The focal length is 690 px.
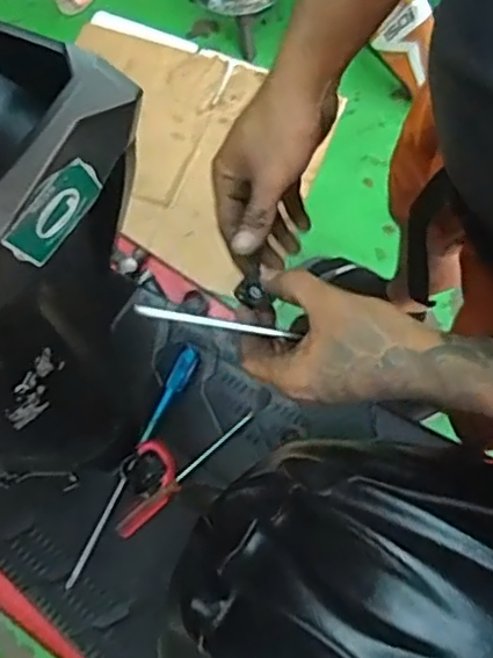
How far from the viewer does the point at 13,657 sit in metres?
1.214

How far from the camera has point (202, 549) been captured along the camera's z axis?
0.417 metres

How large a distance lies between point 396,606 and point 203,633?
107 mm

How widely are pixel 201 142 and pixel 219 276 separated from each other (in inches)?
11.53

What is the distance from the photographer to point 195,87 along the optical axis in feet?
4.854

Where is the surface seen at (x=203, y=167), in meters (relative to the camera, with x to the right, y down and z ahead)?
(-0.088, -0.337, 1.419)

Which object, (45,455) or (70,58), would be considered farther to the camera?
(45,455)

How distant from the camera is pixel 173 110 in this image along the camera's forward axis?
1.464 metres

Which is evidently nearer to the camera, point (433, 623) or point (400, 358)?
point (433, 623)

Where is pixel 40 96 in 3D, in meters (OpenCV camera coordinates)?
(-0.145, -0.163, 0.480)

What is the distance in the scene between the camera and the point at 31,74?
46.8 cm

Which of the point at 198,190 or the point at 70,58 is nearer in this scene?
the point at 70,58

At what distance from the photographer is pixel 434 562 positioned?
1.196ft

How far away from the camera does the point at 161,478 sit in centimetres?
79.0

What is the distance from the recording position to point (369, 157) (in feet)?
4.683

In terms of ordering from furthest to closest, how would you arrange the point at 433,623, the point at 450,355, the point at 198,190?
the point at 198,190 > the point at 450,355 > the point at 433,623

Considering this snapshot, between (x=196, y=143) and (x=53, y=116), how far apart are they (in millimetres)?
1026

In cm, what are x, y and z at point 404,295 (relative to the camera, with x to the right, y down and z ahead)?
(27.8, -6.1, 120.0)

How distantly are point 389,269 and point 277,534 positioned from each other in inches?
40.52

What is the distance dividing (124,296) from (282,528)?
53.3 cm

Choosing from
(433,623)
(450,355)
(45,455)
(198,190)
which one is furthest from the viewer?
(198,190)

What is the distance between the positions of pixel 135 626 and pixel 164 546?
86mm

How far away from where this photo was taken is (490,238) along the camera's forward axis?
1.511 feet
